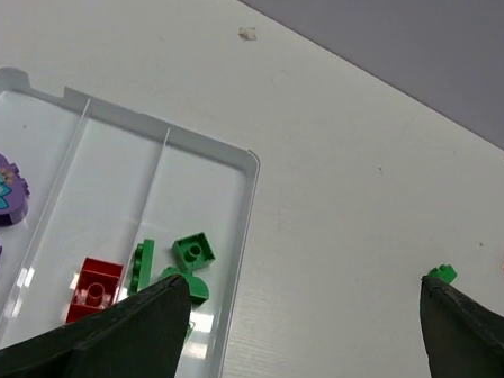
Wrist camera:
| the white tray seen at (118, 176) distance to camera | 45.9 cm |
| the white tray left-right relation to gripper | Left |
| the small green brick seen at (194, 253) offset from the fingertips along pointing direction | 19.5 cm |
